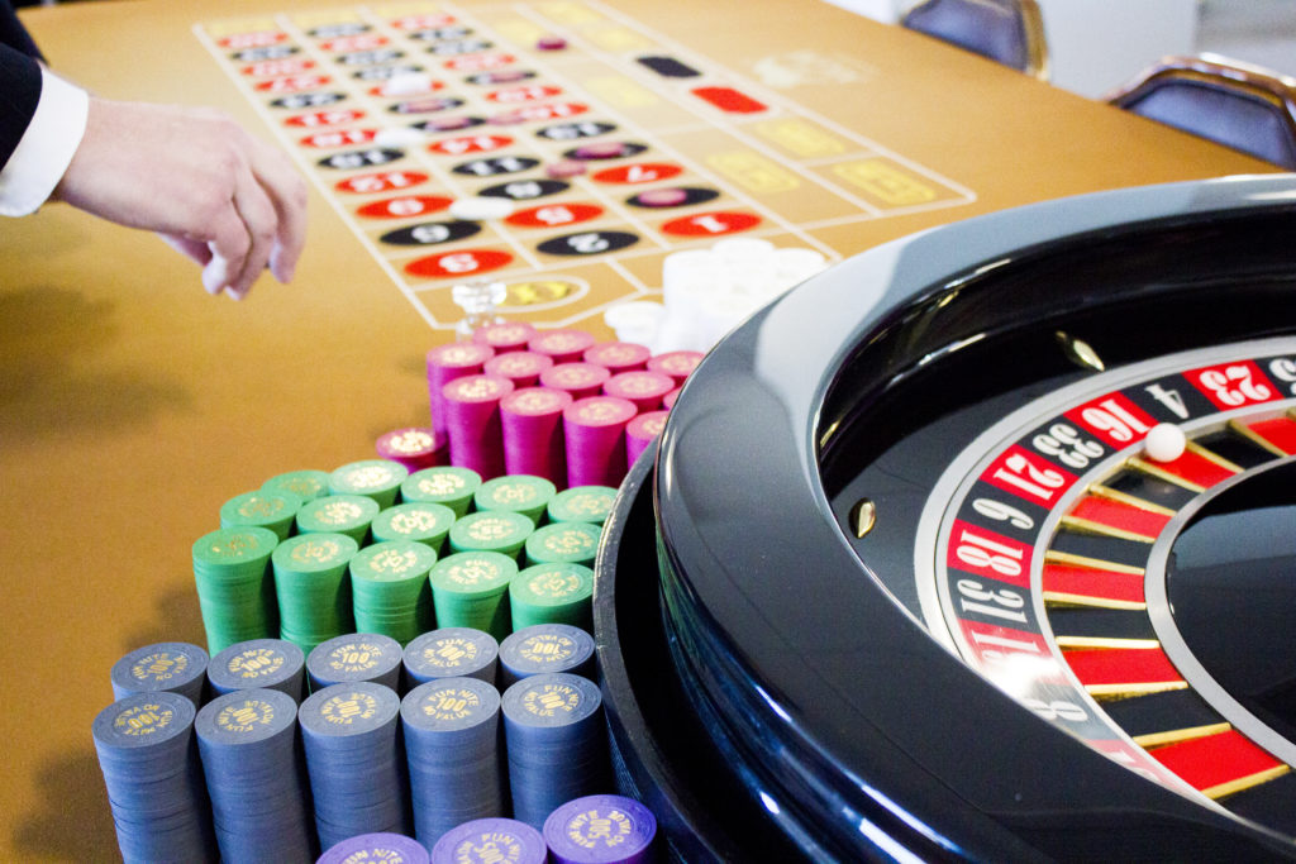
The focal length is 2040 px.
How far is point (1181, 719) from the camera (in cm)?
81.4
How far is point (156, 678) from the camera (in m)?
0.884
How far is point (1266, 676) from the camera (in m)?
0.831
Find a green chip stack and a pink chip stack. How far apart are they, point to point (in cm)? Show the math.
Green chip stack: at (234, 585), depth ≈ 95.5 cm
Pink chip stack: at (476, 423), depth ≈ 109.7 cm
Difference in the image plane ≈ 12.7 cm
Depth difference = 109.7 − 95.5 = 14.2 cm
Total distance = √(difference in the image plane² + depth difference²) = √(12.7² + 14.2²) = 19.1 cm
